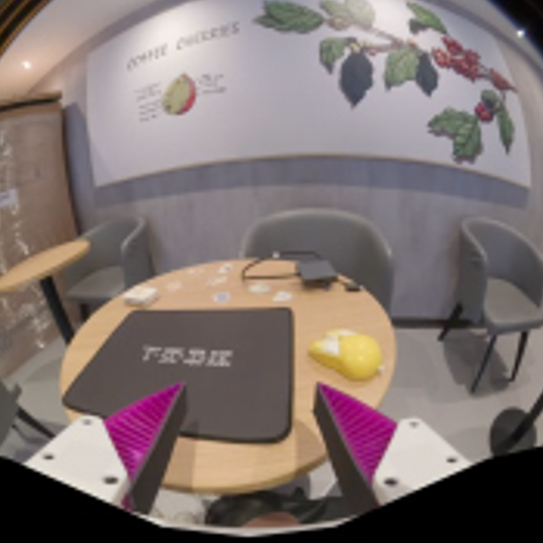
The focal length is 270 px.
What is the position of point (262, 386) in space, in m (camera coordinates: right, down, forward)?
(-0.009, 0.131, 0.293)

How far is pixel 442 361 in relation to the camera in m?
1.347

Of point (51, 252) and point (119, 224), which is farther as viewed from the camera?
point (119, 224)

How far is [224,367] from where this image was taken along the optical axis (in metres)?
0.326

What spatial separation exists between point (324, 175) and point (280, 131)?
1.063 feet

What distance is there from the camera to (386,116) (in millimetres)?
1125

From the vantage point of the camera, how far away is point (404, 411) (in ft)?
3.575

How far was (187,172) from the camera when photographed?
149.7 cm

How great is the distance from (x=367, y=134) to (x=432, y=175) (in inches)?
16.76

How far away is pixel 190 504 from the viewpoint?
0.704 m

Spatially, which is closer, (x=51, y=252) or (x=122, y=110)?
(x=51, y=252)

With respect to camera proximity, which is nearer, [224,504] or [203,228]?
[224,504]

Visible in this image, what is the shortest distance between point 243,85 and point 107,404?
58.33 inches

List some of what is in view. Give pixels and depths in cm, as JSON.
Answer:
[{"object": "dark grey mouse mat", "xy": [203, 370], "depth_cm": 32.2}, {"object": "yellow mouse", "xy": [355, 352], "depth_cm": 29.9}, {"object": "round wooden table", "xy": [197, 296], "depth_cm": 52.0}]

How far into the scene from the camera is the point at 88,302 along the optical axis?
1.366 m

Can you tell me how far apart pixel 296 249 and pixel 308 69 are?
37.57 inches

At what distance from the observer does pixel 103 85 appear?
1226 mm

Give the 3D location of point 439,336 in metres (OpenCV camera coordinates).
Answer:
(1.143, 0.411, 1.537)
